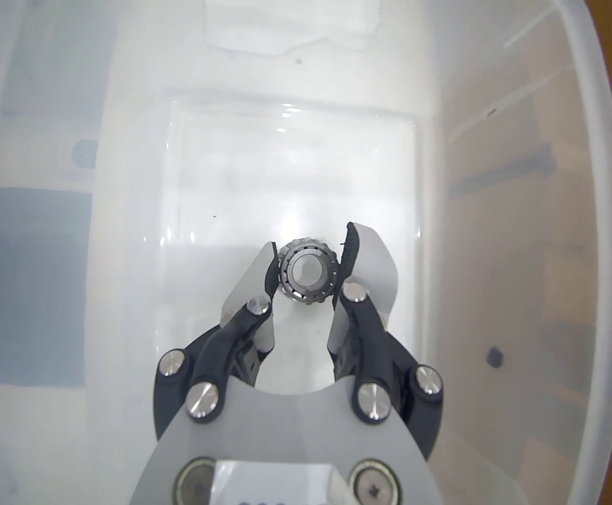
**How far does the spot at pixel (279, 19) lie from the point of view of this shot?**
15.2 cm

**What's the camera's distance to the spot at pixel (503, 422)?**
10.3 cm

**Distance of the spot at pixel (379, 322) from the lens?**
7.8 cm

